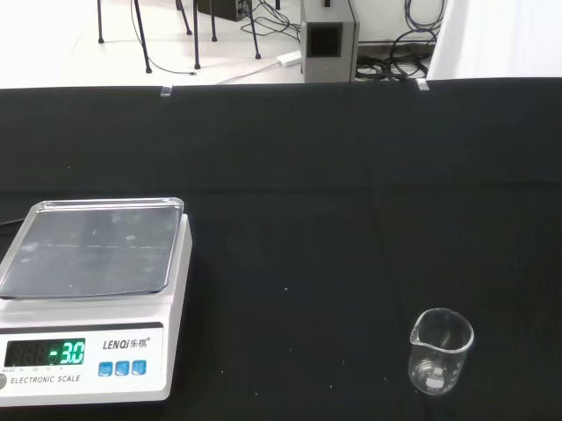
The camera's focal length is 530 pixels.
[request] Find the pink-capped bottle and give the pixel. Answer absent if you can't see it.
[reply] absent
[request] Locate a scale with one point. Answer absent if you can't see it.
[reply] x=91, y=298
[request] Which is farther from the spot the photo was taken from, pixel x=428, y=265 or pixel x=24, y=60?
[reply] Pixel x=24, y=60
